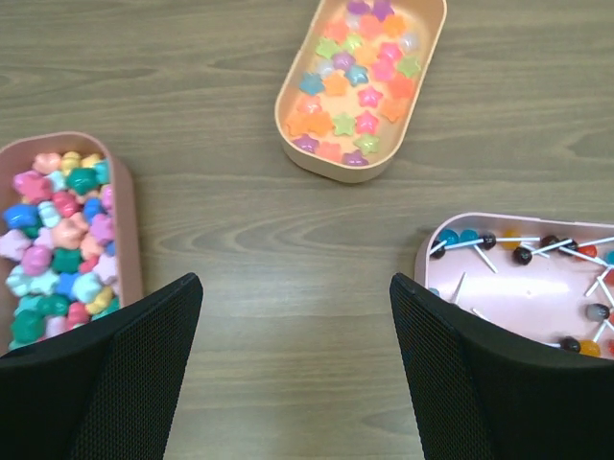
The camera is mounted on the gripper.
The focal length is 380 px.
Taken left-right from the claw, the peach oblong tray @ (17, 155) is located 8.9 inches to the left.
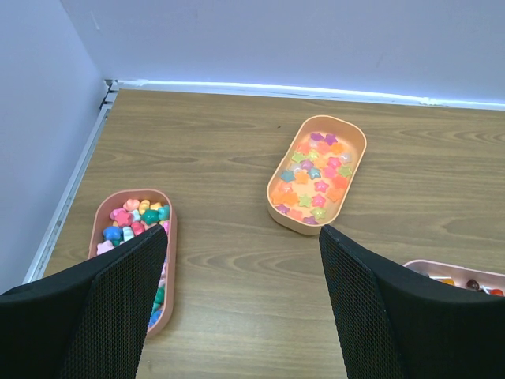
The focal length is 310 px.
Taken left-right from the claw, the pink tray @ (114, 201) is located 7.4 inches to the left.
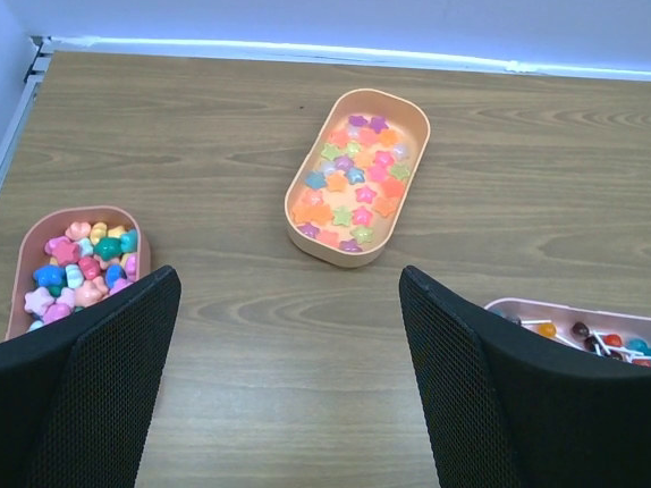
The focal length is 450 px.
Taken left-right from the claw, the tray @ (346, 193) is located 1.9 inches to the right.
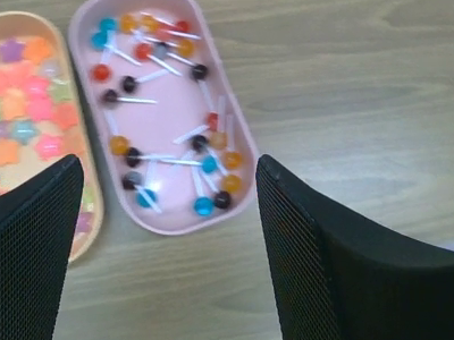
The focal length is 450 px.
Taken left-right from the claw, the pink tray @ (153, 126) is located 0.8 inches to the left.
